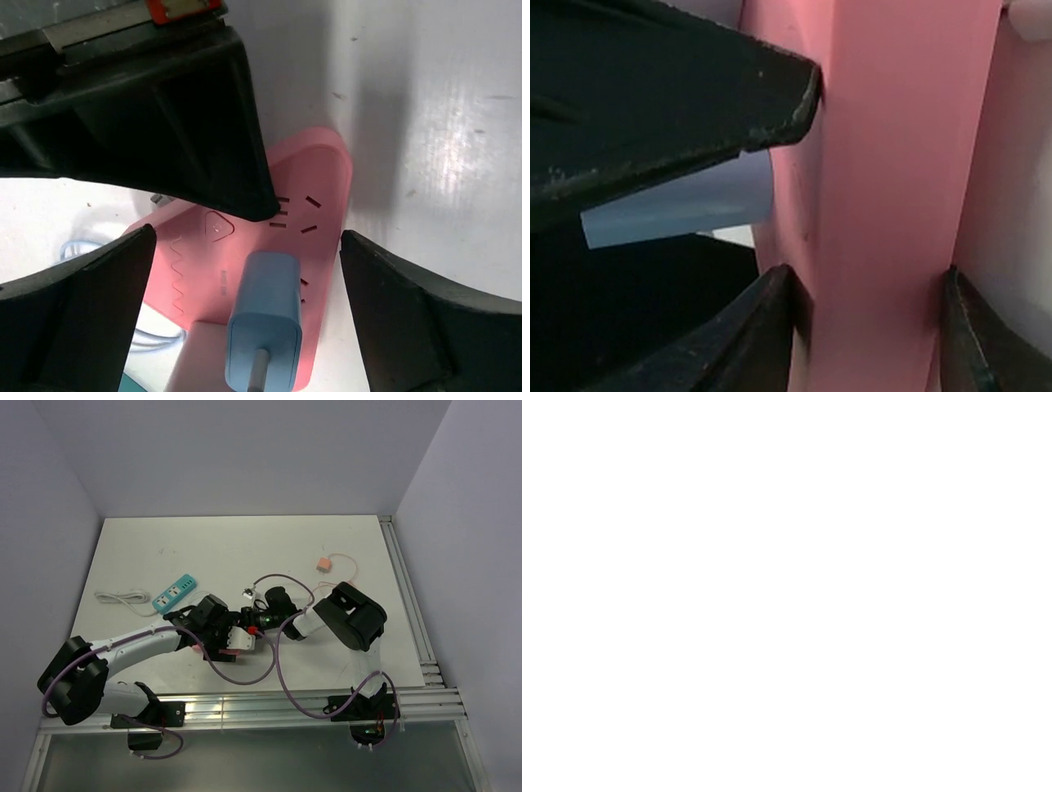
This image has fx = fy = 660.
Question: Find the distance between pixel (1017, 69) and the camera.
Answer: Approximately 5.1 inches

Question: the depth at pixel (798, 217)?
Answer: Approximately 5.3 inches

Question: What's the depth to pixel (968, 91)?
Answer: Approximately 4.4 inches

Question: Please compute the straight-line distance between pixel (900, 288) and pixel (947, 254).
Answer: Approximately 0.5 inches

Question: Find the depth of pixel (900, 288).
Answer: Approximately 5.2 inches

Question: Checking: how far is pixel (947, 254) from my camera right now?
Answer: Approximately 5.2 inches

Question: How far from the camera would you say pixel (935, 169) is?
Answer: Approximately 4.7 inches

